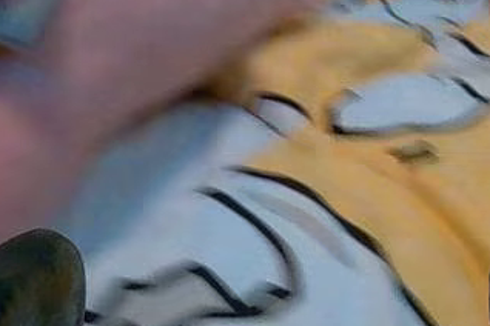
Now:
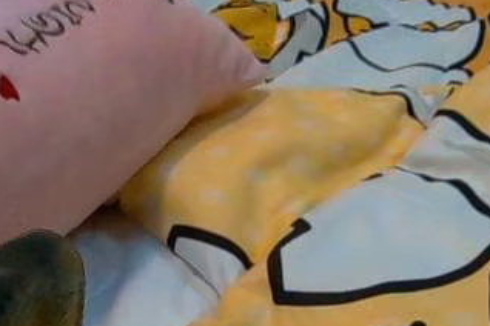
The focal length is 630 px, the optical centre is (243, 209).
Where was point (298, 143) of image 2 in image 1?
[346, 50]
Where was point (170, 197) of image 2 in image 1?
[252, 74]
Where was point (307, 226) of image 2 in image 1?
[351, 93]
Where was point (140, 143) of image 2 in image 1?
[241, 32]
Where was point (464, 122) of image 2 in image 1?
[468, 43]
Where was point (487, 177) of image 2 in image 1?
[481, 77]
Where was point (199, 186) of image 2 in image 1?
[277, 69]
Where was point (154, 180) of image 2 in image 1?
[242, 65]
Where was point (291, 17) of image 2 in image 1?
out of view
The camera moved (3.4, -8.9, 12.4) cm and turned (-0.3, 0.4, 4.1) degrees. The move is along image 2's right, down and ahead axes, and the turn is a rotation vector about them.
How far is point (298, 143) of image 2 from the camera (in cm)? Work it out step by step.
In image 1: (346, 50)
Lens distortion: small
Without the rotation = (346, 50) rotated by (0.3, -0.4, -4.1) degrees = (330, 40)
Parallax in y = 40 - 143 = -103 px
Pixels from centre = 40 - 209 = -169 px
Depth = (focal length * move down - pixels from centre * move ahead) / parallax = (630 * (-8.9) - (-169) * 12.4) / (-103) = (-5607 - (-2095.6)) / (-103) = -3511.4 / (-103) = 34.1 cm
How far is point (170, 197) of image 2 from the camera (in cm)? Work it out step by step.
In image 1: (252, 74)
Lens distortion: small
Without the rotation = (252, 74) rotated by (0.3, -0.4, -4.1) degrees = (238, 70)
Parallax in y = 70 - 197 = -127 px
Pixels from centre = 70 - 209 = -139 px
Depth = (focal length * move down - pixels from centre * move ahead) / parallax = (630 * (-8.9) - (-139) * 12.4) / (-127) = (-5607 - (-1723.6)) / (-127) = -3883.4 / (-127) = 30.6 cm
